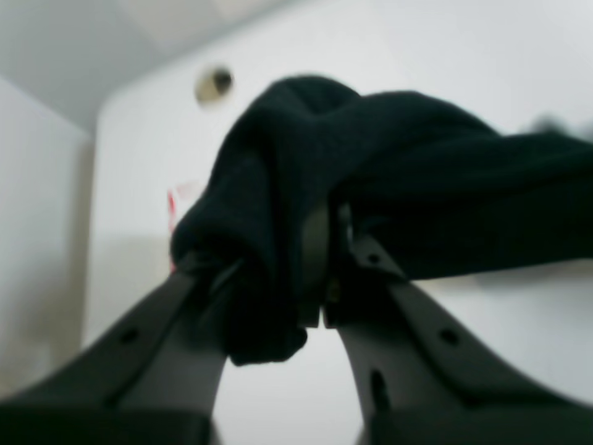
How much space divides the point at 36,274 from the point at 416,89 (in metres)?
0.617

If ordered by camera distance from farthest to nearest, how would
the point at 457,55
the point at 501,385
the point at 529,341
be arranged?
the point at 457,55
the point at 529,341
the point at 501,385

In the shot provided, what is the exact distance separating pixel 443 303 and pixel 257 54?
0.424 metres

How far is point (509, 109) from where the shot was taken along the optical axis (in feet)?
1.080

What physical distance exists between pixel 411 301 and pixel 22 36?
2.342 ft

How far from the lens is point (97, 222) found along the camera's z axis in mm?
516

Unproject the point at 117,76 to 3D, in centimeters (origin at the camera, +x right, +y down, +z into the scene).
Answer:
(-32.8, -26.6, 61.0)

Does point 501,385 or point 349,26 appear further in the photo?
point 349,26

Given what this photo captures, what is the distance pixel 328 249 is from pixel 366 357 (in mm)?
32

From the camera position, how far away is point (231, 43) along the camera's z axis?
0.538m

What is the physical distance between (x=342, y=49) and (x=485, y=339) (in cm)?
37.3

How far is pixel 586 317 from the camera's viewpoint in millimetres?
259

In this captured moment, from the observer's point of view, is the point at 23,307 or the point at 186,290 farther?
the point at 23,307

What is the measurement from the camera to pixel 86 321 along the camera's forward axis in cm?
45.3

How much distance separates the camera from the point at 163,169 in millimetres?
497

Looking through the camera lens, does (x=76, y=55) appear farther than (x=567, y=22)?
Yes

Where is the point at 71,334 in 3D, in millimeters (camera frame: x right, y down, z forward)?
(-369, 184, 541)

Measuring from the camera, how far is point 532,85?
32.7cm

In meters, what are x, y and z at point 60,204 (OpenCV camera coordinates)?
(-0.423, -0.032, 0.595)

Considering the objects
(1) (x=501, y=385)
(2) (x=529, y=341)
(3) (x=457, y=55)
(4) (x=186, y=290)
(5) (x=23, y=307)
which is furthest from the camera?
(5) (x=23, y=307)

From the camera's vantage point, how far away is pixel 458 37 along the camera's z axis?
0.377 metres

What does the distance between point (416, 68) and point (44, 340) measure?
65.1cm

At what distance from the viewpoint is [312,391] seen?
313 millimetres
